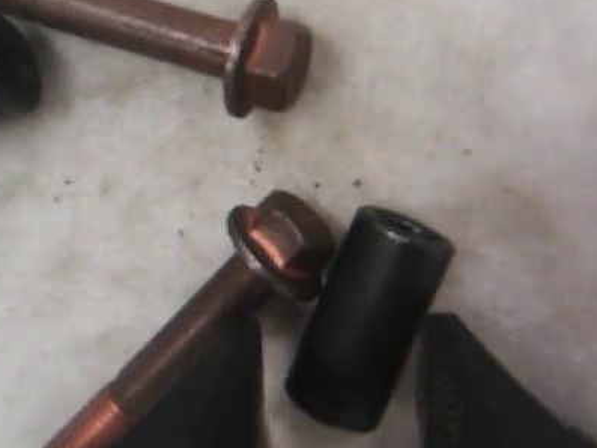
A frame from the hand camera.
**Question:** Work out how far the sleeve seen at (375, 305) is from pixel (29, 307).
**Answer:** 0.067 m

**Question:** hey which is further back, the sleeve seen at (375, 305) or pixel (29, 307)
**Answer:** pixel (29, 307)

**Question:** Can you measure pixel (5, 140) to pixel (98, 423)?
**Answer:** 0.053 m

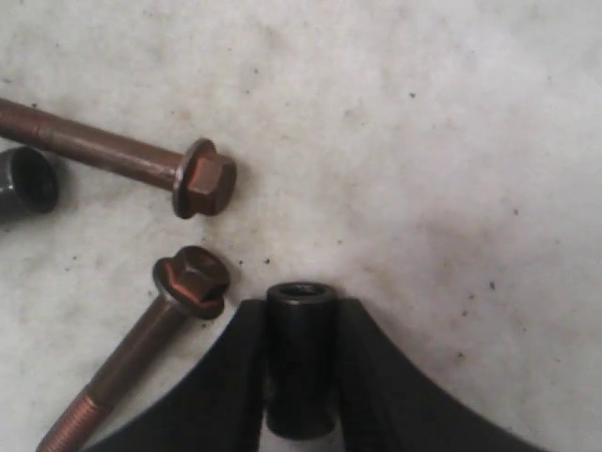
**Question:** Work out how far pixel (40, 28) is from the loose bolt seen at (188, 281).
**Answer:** 0.077 m

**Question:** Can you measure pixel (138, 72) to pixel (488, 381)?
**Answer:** 0.121 m

